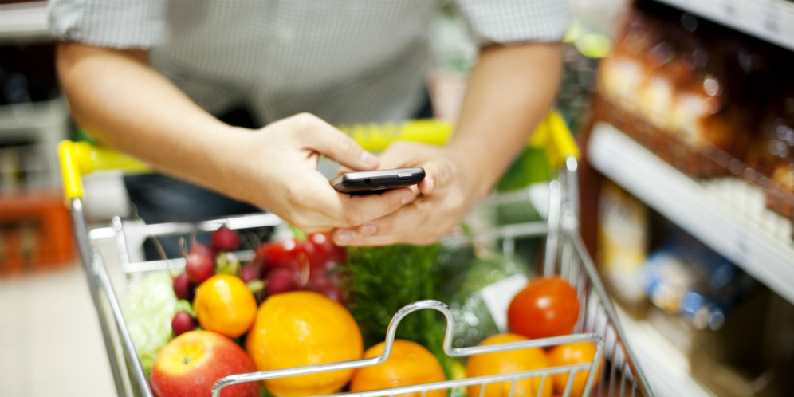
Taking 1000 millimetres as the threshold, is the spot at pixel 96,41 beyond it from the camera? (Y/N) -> N
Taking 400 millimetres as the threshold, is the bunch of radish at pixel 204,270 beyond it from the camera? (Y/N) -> Y
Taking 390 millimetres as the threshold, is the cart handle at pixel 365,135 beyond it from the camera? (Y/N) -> Y
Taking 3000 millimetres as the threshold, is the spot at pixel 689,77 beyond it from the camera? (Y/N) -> N
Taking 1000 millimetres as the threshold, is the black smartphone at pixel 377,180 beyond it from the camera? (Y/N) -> N
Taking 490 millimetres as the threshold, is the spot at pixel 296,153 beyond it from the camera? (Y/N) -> Y
